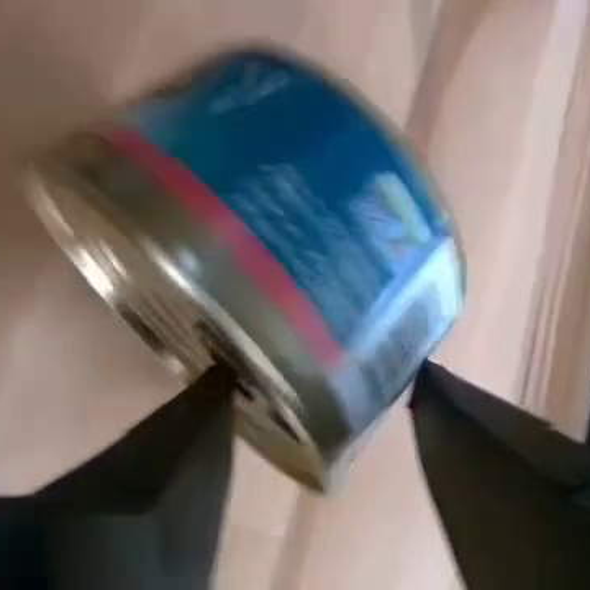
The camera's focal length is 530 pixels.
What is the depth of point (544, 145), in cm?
19.3
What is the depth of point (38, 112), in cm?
14.7
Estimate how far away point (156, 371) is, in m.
0.150
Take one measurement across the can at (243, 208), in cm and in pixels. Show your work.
True size ≈ 6.7 cm
Opposite edges: (135, 100), (412, 377)
Apparent size = √((412 − 135)² + (377 − 100)²) = 392 px
